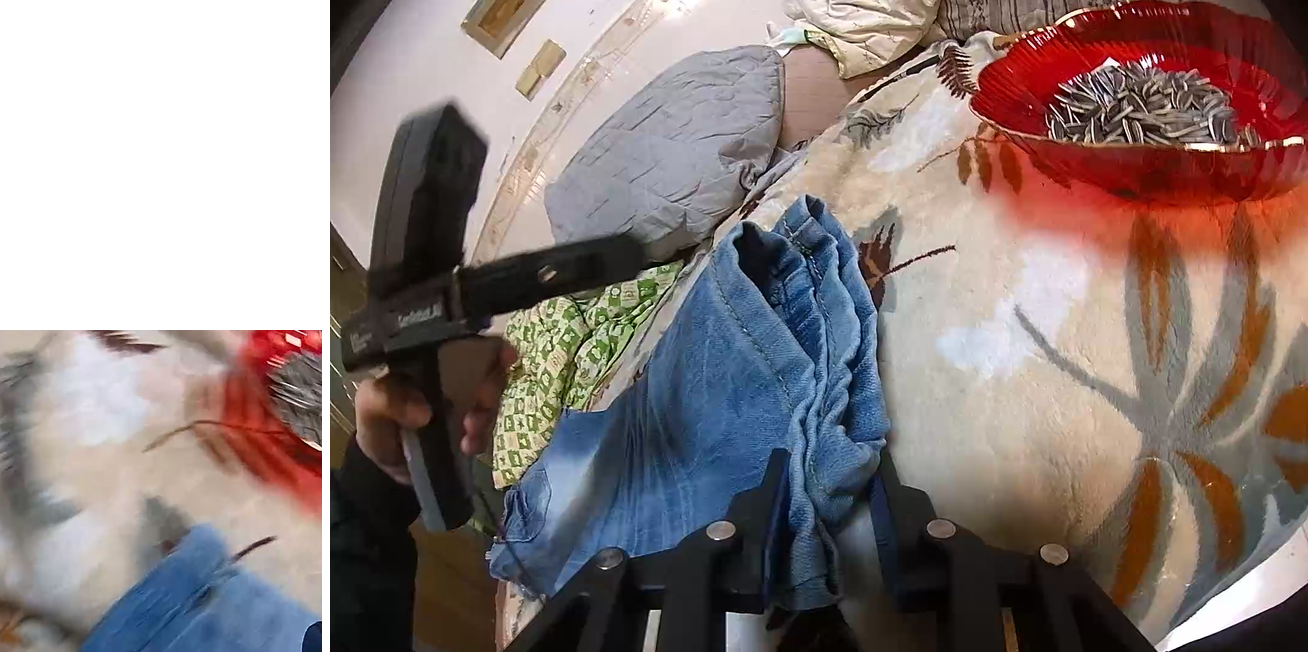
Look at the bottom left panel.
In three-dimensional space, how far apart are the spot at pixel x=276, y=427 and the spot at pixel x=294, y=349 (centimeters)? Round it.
My estimate is 9 centimeters.

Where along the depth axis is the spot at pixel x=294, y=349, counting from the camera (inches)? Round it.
Estimated at 12 inches.

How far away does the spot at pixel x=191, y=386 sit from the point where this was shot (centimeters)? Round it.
About 31 centimeters.

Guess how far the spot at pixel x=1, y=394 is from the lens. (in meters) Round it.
Approximately 0.31 meters.

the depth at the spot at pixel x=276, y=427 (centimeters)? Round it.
Somewhere near 28 centimeters.

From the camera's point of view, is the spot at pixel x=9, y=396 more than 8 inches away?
Yep.

